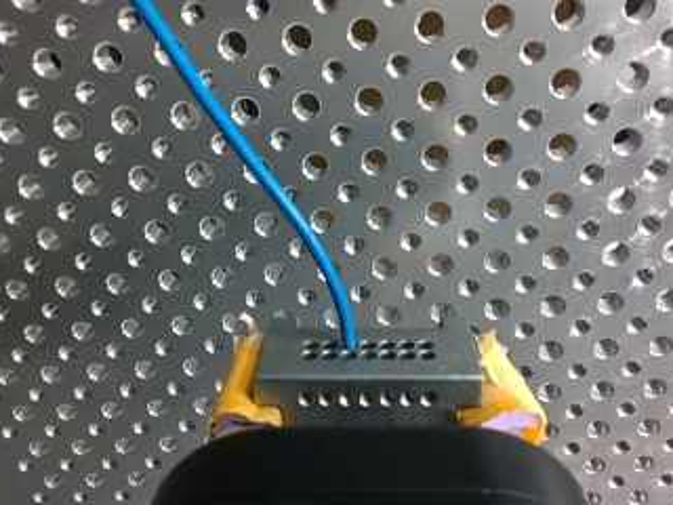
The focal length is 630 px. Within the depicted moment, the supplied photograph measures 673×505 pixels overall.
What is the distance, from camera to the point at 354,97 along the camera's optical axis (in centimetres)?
20.2

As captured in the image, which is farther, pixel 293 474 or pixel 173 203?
pixel 173 203

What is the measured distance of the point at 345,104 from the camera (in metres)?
0.203

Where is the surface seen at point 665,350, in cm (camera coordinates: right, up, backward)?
(12.5, -3.7, -23.6)

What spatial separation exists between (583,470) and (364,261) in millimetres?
135

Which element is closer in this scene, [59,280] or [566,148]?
[566,148]

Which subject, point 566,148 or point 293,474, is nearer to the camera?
point 293,474

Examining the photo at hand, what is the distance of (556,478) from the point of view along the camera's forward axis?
0.085m

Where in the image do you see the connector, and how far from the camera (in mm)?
(369,369), 124 mm

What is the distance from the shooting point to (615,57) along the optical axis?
19.0 cm

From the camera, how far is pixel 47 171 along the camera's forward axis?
0.732ft

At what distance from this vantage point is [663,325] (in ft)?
0.754

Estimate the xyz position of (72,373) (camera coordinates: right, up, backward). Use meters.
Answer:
(-0.108, -0.050, -0.264)

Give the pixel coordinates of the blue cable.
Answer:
[257,167]

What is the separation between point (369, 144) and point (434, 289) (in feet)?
0.196

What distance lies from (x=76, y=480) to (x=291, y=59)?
217 mm

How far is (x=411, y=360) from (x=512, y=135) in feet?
0.348

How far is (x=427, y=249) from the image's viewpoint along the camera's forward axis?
224 millimetres

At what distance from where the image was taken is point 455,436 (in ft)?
0.288
